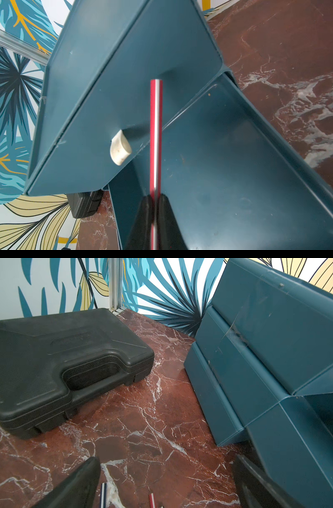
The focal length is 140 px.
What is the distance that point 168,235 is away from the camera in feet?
0.206

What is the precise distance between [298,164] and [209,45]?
0.123 meters

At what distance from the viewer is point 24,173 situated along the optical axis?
1.336 feet

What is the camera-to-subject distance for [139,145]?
13.4cm

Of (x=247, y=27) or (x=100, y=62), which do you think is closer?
(x=100, y=62)

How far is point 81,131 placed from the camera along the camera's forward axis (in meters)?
0.094

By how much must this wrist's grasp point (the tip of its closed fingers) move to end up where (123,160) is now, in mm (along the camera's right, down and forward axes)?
(-23, -26, 4)

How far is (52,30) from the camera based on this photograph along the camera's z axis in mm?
387

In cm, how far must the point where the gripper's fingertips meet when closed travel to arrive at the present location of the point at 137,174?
14.3

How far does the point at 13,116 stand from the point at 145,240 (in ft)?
1.935

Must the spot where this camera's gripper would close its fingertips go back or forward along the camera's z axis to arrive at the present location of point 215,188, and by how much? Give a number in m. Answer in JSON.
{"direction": "forward", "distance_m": 0.071}

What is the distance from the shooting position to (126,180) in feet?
0.681

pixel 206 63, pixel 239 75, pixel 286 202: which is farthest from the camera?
pixel 239 75

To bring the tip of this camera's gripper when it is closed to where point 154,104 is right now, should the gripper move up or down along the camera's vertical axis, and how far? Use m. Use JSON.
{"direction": "up", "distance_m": 0.060}

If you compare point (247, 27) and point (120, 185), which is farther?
point (247, 27)

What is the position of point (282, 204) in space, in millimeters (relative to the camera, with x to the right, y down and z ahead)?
(102, 65, 135)

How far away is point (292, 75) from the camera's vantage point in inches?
8.50

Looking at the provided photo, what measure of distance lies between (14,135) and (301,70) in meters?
0.697

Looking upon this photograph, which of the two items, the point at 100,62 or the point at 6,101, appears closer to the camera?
the point at 100,62

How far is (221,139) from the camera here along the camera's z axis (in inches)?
6.77

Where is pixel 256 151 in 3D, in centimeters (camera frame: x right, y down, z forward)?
(9.0, 2.5, 15.2)

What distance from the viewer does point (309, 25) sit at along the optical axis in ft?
0.715

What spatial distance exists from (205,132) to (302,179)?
0.301ft

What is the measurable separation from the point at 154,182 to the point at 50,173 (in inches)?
3.69

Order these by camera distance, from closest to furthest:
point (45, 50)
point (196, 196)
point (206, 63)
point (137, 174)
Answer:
point (206, 63) → point (196, 196) → point (137, 174) → point (45, 50)

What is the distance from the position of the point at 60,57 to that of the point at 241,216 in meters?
0.279

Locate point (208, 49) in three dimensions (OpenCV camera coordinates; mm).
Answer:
(26, -45, 92)
